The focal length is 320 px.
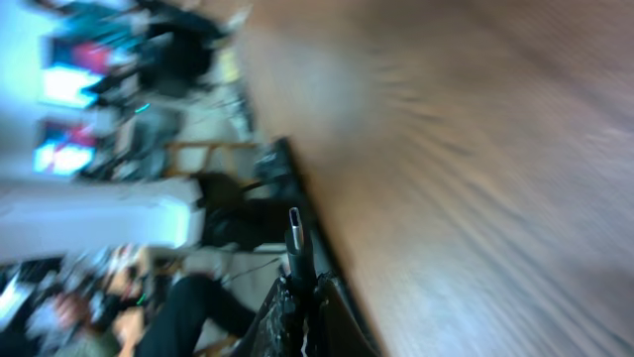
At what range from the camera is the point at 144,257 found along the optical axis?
5.280 ft

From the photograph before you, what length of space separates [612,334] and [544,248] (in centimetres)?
6.0

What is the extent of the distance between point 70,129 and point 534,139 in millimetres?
3146

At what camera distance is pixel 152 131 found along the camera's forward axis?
2.68 m

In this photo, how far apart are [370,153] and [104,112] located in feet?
9.04

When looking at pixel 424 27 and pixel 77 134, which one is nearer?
pixel 424 27

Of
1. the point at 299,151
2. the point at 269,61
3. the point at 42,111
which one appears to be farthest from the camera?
the point at 42,111

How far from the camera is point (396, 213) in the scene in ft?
1.13

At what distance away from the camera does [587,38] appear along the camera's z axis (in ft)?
0.74

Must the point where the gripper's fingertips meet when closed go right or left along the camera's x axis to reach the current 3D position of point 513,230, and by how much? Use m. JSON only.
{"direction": "right", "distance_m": 0.157}

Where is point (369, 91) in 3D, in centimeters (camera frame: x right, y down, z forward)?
(6.8, -10.5, 39.6)

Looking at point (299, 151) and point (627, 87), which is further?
point (299, 151)

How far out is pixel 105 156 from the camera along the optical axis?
98.32 inches

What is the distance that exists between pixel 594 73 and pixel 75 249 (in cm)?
44.6

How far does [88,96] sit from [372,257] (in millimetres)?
2863

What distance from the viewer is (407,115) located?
345 millimetres

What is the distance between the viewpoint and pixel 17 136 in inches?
97.07

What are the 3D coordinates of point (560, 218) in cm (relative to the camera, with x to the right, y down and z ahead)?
(17.6, 2.9, 22.7)

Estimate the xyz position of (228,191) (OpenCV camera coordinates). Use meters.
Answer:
(-0.098, 0.017, 0.367)

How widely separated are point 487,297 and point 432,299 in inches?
2.08

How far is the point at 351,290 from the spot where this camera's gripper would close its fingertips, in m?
0.31

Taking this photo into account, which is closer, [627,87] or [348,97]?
[627,87]

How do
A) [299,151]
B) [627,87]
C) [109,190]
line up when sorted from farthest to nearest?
1. [299,151]
2. [109,190]
3. [627,87]

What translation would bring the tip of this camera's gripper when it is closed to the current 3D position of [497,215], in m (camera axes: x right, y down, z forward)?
(0.151, -0.003, 0.167)

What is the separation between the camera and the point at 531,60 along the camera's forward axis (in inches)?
9.92

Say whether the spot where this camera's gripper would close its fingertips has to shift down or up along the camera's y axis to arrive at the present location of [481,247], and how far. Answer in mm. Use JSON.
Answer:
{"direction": "down", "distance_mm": 24}

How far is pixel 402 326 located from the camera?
0.32 m
